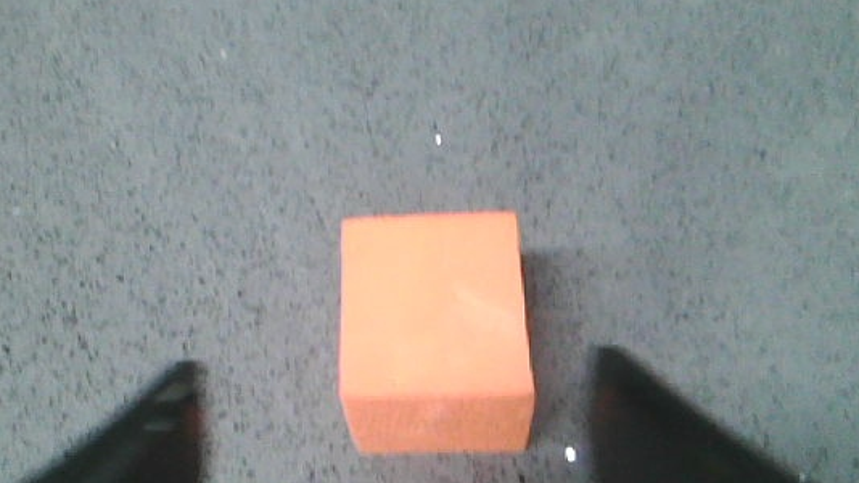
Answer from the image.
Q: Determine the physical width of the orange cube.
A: About 2.3 inches, judging by the image.
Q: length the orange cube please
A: Roughly 3.2 inches at its longest.
